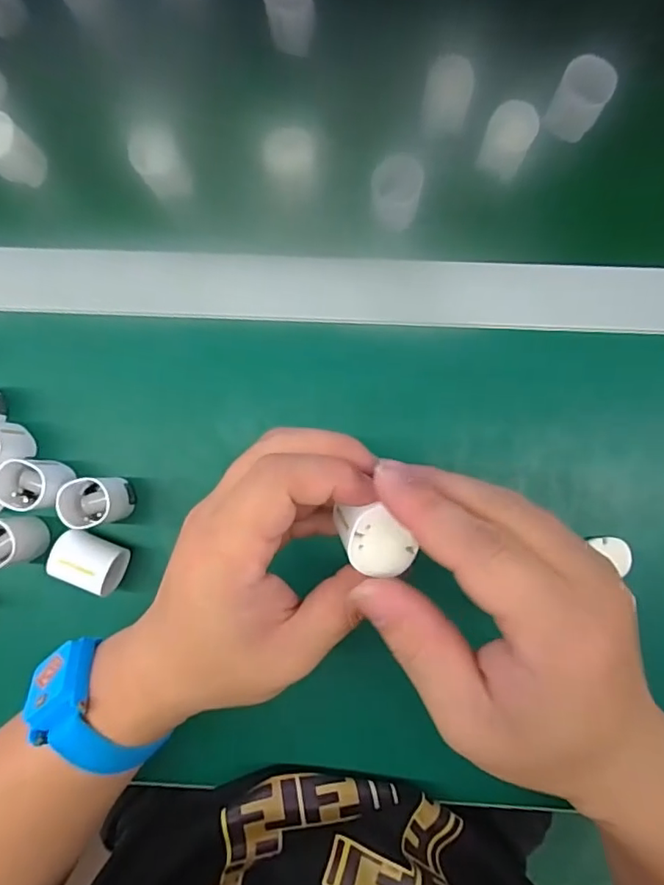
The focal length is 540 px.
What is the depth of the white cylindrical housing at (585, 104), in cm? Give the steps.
Opposite edges: (602, 57), (560, 140)
Actual span ≈ 5.5 cm
Span in the image = √((602 - 560)² + (140 - 57)²) = 93 px
Distance from the camera = focal length × actual span / span in the image = 540 × 5.5 / 93 = 31.9 cm
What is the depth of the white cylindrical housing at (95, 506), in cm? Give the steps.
Opposite edges: (54, 503), (135, 503)
Actual span ≈ 4.9 cm
Span in the image = 135 - 54 = 81 px
Distance from the camera = focal length × actual span / span in the image = 540 × 4.9 / 81 = 32.7 cm
